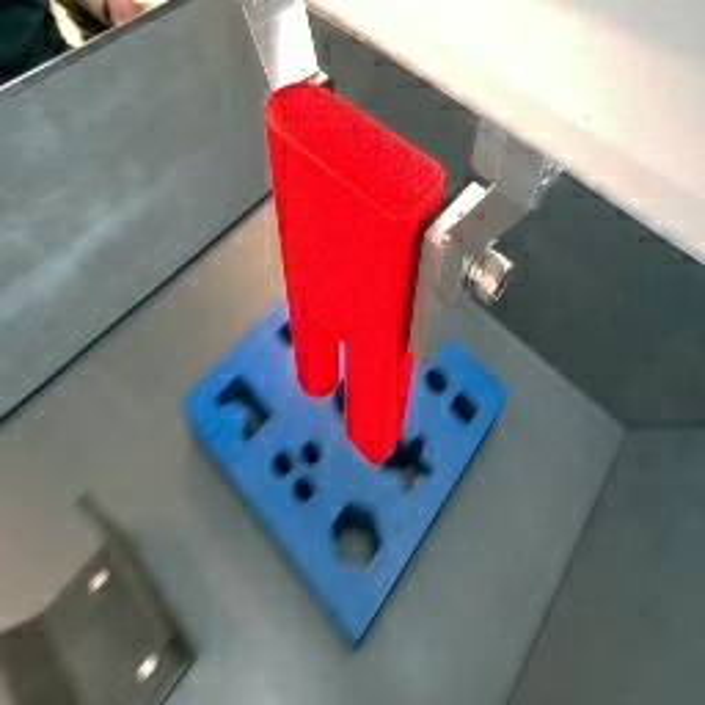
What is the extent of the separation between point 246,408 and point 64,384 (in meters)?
0.218

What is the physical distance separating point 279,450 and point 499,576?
8.71 inches

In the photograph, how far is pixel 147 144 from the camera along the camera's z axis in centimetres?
52.1

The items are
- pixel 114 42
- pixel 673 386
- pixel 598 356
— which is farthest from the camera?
pixel 114 42

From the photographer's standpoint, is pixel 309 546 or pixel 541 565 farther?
pixel 541 565

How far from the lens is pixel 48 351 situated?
47.0cm

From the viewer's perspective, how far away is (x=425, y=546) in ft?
1.333

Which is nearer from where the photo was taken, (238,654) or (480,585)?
(238,654)

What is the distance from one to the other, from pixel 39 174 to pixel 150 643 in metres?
0.385

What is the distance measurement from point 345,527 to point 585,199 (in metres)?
0.325

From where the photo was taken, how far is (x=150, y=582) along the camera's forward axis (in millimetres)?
369

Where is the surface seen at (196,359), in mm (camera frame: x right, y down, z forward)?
(-168, 6, 489)

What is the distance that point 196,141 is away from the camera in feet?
1.813

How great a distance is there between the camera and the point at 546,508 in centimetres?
42.3

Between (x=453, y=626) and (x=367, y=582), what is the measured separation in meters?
0.094

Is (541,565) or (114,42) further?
(114,42)

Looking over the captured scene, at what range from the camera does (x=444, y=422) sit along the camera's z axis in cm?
40.6

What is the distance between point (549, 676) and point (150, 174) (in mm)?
569

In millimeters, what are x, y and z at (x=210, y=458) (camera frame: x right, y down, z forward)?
(-137, 82, 440)

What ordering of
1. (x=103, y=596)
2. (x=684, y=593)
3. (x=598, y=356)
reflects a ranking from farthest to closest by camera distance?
(x=598, y=356)
(x=103, y=596)
(x=684, y=593)

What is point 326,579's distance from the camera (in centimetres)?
34.4

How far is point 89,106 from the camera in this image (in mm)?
489

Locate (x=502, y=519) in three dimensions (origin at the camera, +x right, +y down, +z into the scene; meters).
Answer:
(0.155, 0.122, 0.418)
